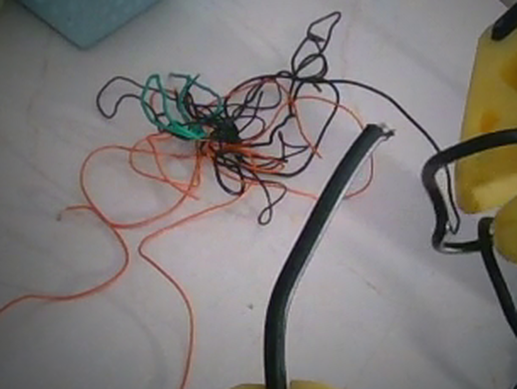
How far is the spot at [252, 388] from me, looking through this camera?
9.1 centimeters

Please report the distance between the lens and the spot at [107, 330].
39.7 centimeters

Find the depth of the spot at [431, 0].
70.9 centimeters

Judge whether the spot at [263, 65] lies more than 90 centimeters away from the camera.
nope

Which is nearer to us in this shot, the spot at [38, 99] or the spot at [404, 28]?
the spot at [38, 99]

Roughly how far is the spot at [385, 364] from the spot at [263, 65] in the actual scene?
26.4 centimeters

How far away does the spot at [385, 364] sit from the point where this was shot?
45.0 centimeters

